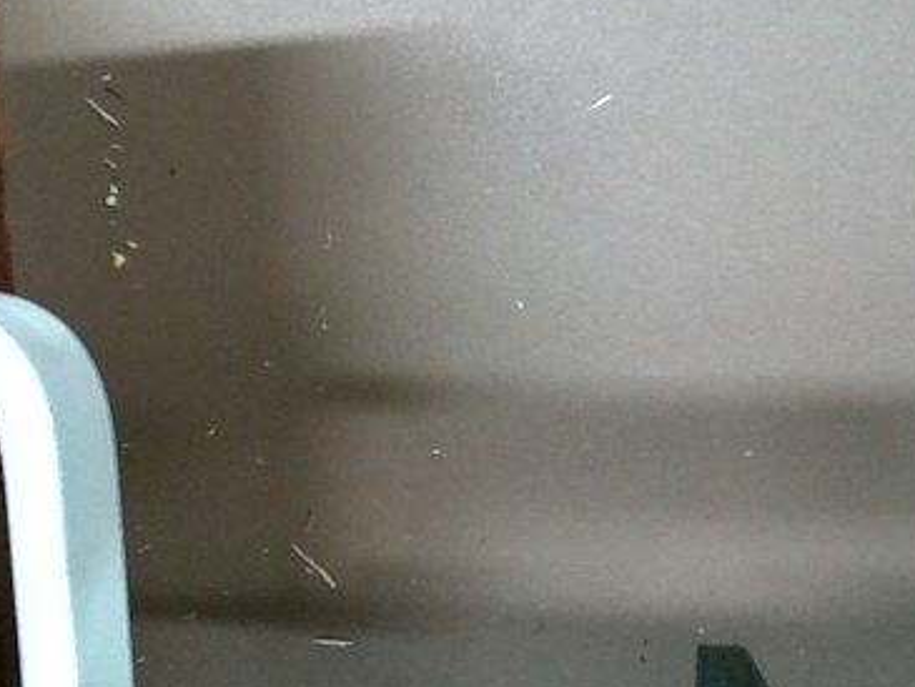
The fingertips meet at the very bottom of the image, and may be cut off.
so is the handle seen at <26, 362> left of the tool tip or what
Yes
